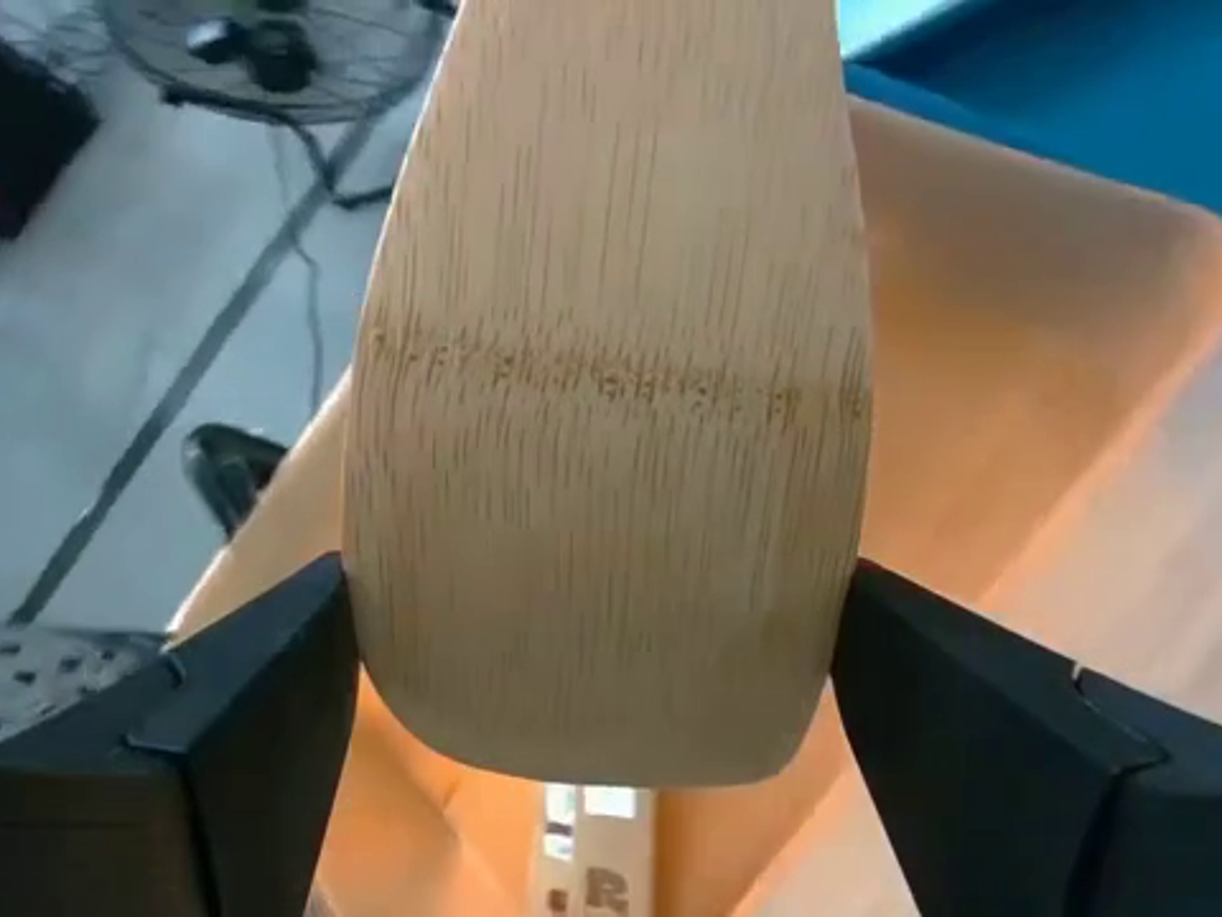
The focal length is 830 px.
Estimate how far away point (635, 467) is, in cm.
9.3
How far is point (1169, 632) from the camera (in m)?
0.20
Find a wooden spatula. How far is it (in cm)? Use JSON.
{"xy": [607, 436], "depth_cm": 9.2}
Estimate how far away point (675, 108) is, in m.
0.09
